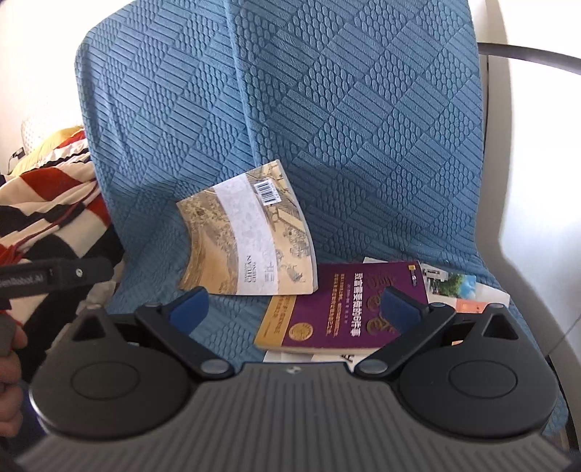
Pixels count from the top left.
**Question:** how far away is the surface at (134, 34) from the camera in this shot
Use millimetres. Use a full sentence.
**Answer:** The distance between the lens and the surface at (134, 34) is 299 millimetres.

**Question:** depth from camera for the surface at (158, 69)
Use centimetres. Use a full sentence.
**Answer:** The range from the camera to the surface at (158, 69) is 32.9 centimetres.

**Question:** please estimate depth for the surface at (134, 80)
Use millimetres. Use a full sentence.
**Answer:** In this image, the depth of the surface at (134, 80) is roughly 339 millimetres.

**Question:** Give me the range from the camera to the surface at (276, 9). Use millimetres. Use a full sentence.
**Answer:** The z-distance from the camera to the surface at (276, 9) is 255 millimetres.

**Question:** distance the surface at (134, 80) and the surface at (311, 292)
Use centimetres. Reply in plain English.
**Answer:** Straight-line distance, the surface at (134, 80) to the surface at (311, 292): 42.7 centimetres.

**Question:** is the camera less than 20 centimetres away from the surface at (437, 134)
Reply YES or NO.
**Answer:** NO

